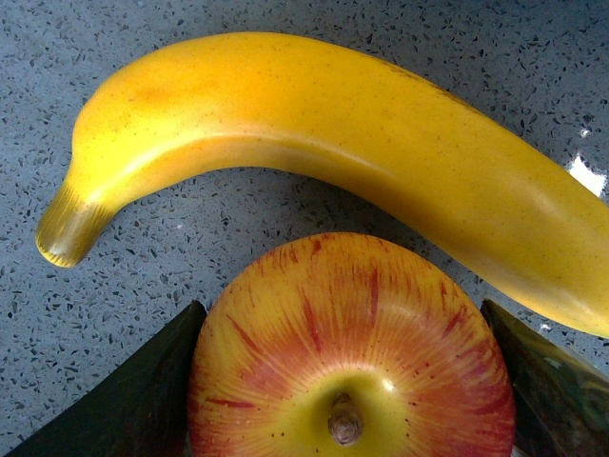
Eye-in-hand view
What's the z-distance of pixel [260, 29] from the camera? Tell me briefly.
It's 15 centimetres away.
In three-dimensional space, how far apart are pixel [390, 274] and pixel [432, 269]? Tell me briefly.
It's about 1 centimetre.
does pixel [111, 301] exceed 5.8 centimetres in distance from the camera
yes
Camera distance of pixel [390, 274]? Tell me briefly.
Depth: 7 centimetres.
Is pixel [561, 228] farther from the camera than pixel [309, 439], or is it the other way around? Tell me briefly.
Pixel [561, 228], by depth.
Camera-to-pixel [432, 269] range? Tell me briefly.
Close to 8 centimetres.
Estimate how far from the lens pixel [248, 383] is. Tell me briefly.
It's 7 centimetres away.
